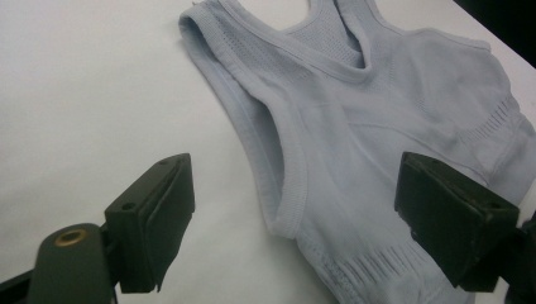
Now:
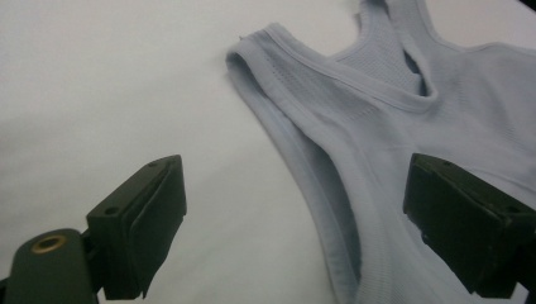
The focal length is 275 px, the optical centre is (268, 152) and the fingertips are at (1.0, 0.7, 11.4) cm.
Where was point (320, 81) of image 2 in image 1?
[265, 49]
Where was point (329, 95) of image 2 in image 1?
[273, 61]
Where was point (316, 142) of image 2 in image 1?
[260, 101]
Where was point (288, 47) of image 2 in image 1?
[238, 16]
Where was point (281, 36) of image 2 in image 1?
[231, 5]
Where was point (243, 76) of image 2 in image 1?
[195, 40]
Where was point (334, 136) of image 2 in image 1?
[275, 96]
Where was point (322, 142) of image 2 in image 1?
[265, 101]
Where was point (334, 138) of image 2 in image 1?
[275, 98]
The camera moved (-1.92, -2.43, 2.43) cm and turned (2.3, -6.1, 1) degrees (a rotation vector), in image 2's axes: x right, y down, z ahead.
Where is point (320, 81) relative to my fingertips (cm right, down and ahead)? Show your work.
Same point in image 1: (265, 49)
Lens distortion: small
Without the rotation = (265, 49) rotated by (-2.3, 6.1, -1) degrees = (293, 61)
Shift in x = 293 − 320 = -27 px
Pixels from centre = 293 − 268 = 25 px
Depth = (focal length × move right − pixels from centre × move ahead) ÷ shift = (275 × (-1.92) − 25 × 2.43) ÷ (-27) = (-528 − 60.75) ÷ (-27) = -588.75 ÷ (-27) = 21.8 cm
Right of the camera = (x − centre x) × depth ÷ focal length = (320 − 268) × 21.8 ÷ 275 = 4.1 cm
Down from the camera = (y − centre y) × depth ÷ focal length = (81 − 152) × 21.8 ÷ 275 = -5.6 cm
From the fingertips = (right, down, depth) − fingertips = (4.1, -5.6, 21.8) − (1.0, 0.7, 11.4) = (3.1, -6.3, 10.4) cm
Between the fingers? no
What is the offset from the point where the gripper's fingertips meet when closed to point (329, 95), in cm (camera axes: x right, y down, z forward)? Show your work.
Same point in image 1: (273, 61)
Lens distortion: small
Without the rotation = (273, 61) rotated by (-2.3, 6.1, -1) degrees = (301, 72)
Shift in x = 301 − 329 = -28 px
Pixels from centre = 301 − 268 = 33 px
Depth = (focal length × move right − pixels from centre × move ahead) ÷ shift = (275 × (-1.92) − 33 × 2.43) ÷ (-28) = (-528 − 80.19) ÷ (-28) = -608.19 ÷ (-28) = 21.7 cm
Right of the camera = (x − centre x) × depth ÷ focal length = (329 − 268) × 21.7 ÷ 275 = 4.8 cm
Down from the camera = (y − centre y) × depth ÷ focal length = (95 − 152) × 21.7 ÷ 275 = -4.5 cm
From the fingertips = (right, down, depth) − fingertips = (4.8, -4.5, 21.7) − (1.0, 0.7, 11.4) = (3.8, -5.2, 10.3) cm
Between the fingers? no
